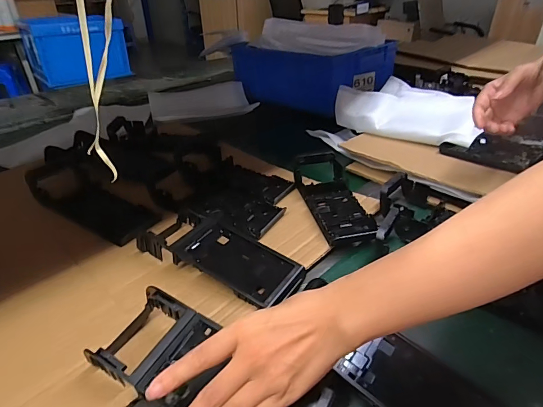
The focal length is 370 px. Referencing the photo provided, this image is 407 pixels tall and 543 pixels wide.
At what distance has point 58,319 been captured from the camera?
39.8cm

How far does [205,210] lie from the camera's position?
21.64 inches

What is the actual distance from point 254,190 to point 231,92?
0.495 meters

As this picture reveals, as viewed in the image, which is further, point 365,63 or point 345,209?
point 365,63

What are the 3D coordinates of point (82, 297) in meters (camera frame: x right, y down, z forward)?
(-0.218, 0.108, 0.423)

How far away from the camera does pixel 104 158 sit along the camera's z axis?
0.293m

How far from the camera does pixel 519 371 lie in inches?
13.87

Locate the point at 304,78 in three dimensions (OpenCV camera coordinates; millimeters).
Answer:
(92, -349, 1029)

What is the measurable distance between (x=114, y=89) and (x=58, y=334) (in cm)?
99.5

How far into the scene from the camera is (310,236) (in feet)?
1.647

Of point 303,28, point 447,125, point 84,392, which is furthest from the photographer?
point 303,28

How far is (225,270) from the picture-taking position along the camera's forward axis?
1.387ft

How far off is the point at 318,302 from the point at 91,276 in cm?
32.0

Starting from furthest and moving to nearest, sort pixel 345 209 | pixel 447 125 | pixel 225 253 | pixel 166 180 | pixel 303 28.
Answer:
pixel 303 28
pixel 447 125
pixel 166 180
pixel 345 209
pixel 225 253

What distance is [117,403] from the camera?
31.3 centimetres

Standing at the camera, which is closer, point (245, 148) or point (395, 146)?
point (395, 146)

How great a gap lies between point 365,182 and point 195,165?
0.305 m

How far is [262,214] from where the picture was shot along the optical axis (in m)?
0.547

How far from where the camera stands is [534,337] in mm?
380

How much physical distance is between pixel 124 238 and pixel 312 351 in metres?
0.340

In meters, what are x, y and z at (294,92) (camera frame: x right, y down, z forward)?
(0.067, -0.319, 1.054)

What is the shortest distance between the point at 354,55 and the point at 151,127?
509 mm

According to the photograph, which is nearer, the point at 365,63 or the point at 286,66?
the point at 365,63
